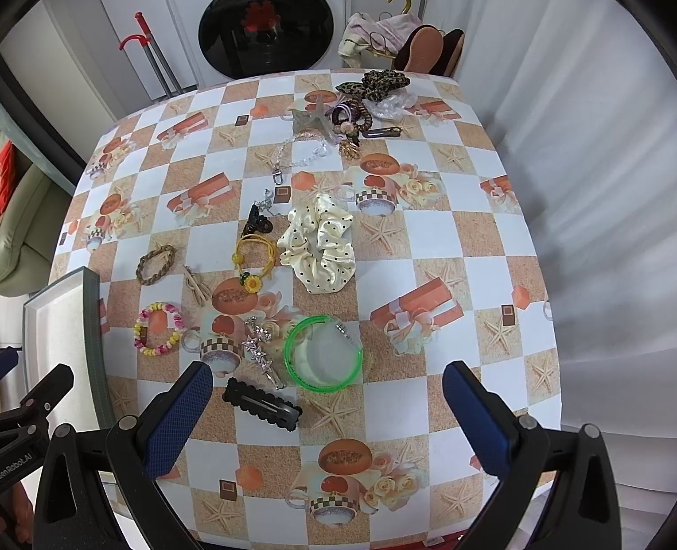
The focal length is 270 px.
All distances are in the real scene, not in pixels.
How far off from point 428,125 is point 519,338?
0.342m

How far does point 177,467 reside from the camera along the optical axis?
0.697ft

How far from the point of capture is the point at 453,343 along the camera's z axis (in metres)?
0.271

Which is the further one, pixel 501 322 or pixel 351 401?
pixel 501 322

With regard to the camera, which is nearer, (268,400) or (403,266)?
(268,400)

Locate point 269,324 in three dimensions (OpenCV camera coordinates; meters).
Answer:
(-0.072, 0.051, 0.273)

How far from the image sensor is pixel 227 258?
0.296 m

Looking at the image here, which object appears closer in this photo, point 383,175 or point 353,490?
point 353,490

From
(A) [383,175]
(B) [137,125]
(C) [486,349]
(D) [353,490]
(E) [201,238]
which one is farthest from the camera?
(B) [137,125]

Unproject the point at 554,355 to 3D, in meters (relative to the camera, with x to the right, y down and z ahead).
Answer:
(0.282, 0.100, 0.261)

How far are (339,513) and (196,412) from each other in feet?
0.772

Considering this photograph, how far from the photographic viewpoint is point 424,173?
1.121 feet

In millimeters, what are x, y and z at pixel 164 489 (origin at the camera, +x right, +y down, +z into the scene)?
(-206, 255, 199)

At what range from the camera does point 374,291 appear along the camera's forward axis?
0.944ft

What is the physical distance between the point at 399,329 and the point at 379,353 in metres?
0.033

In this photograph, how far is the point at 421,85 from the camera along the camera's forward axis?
41.3cm

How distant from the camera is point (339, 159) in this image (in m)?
0.344

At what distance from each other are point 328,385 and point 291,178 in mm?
251

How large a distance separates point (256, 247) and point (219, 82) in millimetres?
1028

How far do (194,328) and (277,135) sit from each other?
0.289 metres

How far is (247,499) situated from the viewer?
0.675 ft

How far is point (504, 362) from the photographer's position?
26.3 cm

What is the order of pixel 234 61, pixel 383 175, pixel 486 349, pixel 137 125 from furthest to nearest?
pixel 234 61
pixel 137 125
pixel 383 175
pixel 486 349
